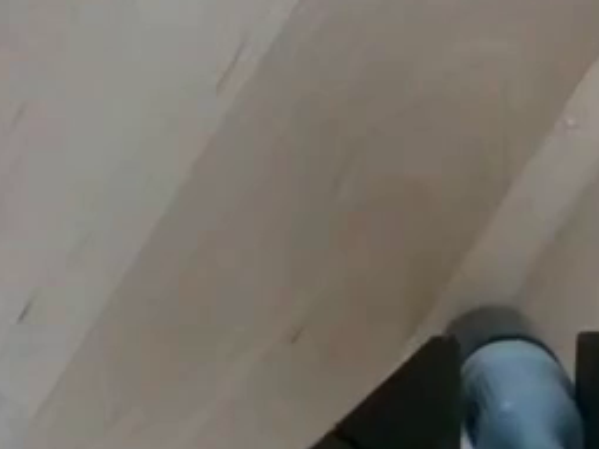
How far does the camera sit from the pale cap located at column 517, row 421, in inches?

~3.7 in

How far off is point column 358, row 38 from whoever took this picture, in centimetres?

~12.7 cm

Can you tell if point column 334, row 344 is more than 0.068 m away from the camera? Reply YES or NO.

YES

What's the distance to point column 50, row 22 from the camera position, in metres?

~0.131 m

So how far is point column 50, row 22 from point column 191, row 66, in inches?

~0.9 in

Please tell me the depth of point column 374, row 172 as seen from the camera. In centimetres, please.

~12.9 cm

